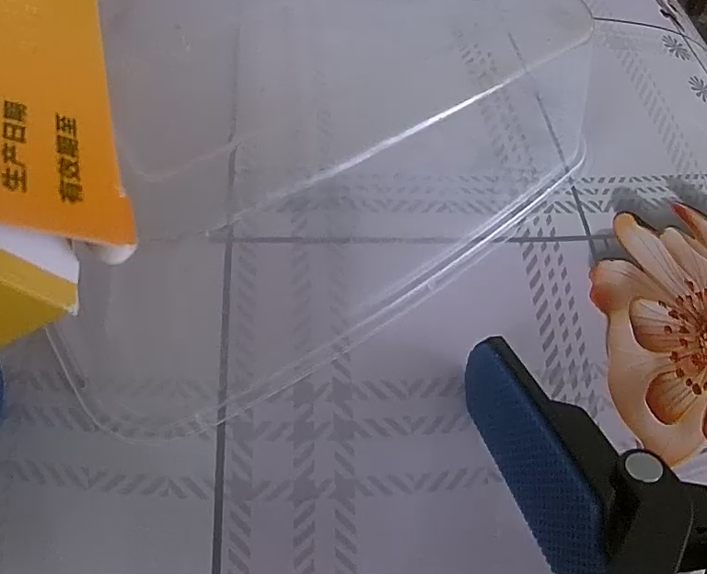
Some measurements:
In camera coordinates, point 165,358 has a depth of 13.3 cm.
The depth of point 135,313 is 13.6 cm.
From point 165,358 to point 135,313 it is 1.5 cm.
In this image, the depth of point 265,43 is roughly 18.5 cm.
